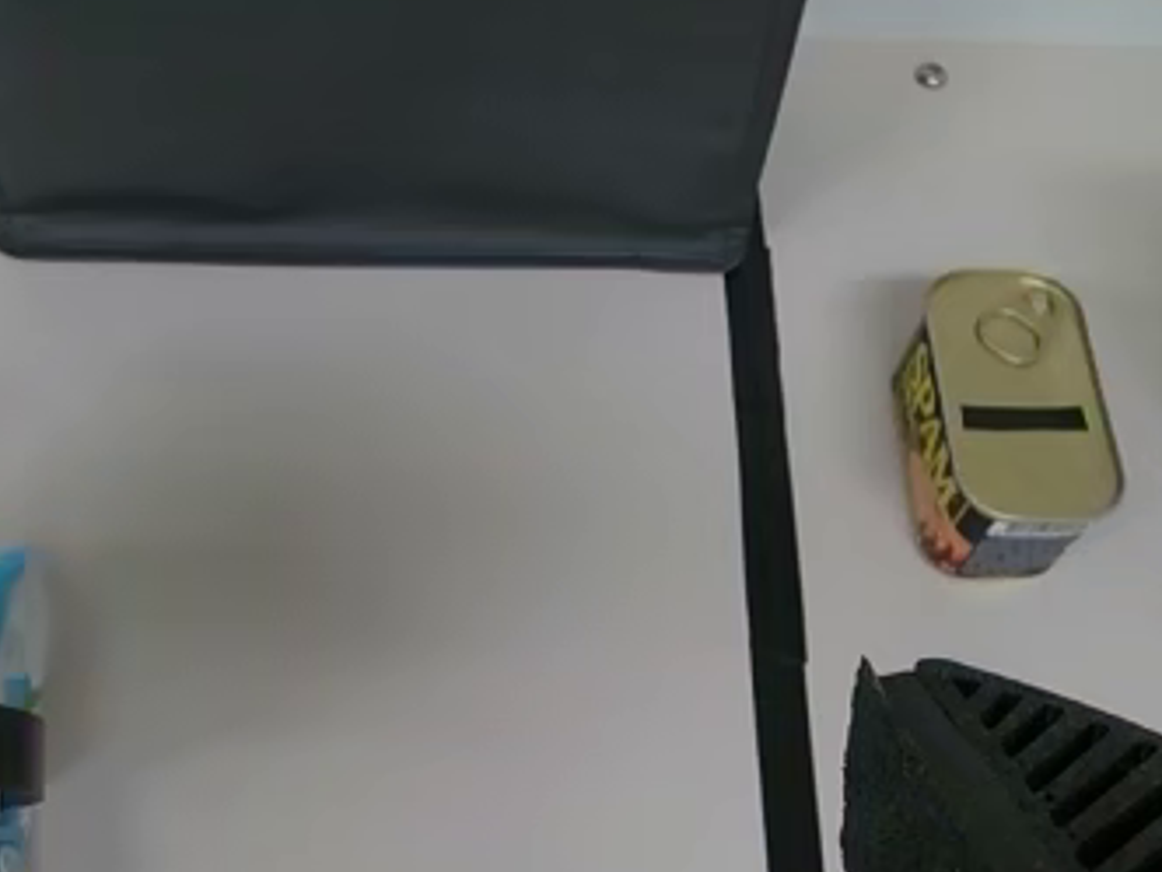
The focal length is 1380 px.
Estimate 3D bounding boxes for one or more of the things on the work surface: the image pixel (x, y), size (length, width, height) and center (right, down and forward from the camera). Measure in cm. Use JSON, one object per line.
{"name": "rectangular metal food can", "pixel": [999, 390], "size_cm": [10.5, 6.3, 4.9], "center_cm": [14.4, 0.1, 50.4]}

